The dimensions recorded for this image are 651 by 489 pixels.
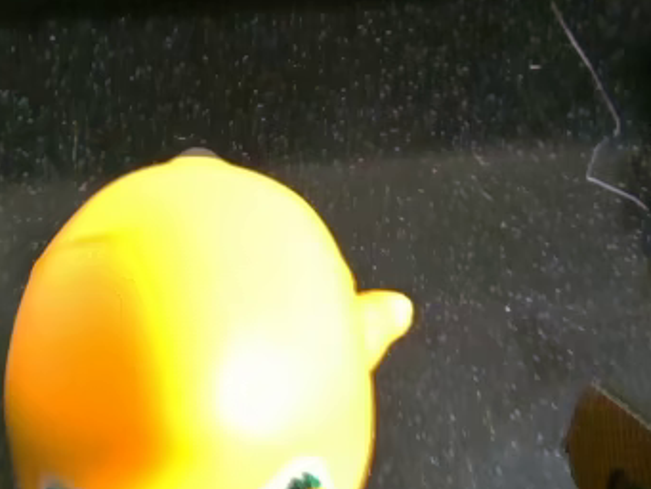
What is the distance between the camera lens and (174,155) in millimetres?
250

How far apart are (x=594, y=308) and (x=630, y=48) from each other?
0.13 m

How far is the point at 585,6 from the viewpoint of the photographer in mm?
300

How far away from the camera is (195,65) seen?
272mm

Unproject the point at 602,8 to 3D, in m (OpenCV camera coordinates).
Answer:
(0.126, -0.109, 0.300)

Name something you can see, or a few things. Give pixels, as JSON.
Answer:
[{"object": "orange duck", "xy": [191, 367]}]

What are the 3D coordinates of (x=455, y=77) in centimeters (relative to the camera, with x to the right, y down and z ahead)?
(5.5, -7.3, 27.6)

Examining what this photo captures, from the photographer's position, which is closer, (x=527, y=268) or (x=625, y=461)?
(x=625, y=461)

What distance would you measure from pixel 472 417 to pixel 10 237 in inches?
7.11

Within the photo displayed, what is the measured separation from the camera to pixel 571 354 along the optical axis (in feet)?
0.73

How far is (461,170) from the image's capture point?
0.25 metres

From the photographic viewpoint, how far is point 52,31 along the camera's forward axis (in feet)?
0.91

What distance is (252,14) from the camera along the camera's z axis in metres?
0.29

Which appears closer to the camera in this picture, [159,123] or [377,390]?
[377,390]

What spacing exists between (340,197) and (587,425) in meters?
0.15

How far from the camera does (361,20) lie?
28.9 centimetres

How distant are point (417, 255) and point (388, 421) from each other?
6.2cm

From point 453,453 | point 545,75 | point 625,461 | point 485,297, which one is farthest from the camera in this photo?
point 545,75
